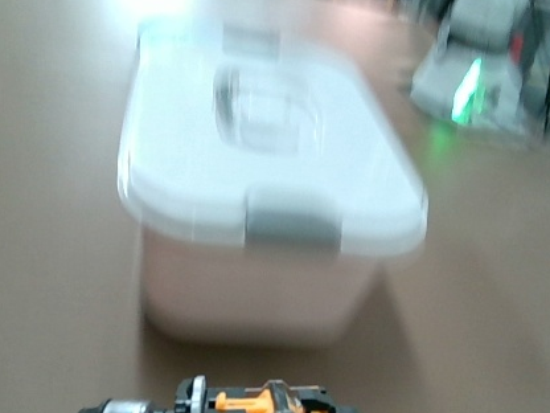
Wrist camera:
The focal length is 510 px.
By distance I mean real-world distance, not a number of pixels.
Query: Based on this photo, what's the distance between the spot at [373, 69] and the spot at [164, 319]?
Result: Roughly 860mm in a straight line.
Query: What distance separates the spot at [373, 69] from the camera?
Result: Close to 1132mm.
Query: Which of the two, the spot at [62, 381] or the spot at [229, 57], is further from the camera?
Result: Farther: the spot at [229, 57]
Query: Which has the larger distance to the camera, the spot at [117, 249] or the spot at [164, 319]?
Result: The spot at [117, 249] is the farther one.
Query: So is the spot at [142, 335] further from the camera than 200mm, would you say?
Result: Yep
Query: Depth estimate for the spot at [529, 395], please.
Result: 485mm from the camera.
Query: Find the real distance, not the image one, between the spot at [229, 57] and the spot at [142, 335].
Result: Best guess: 316mm.
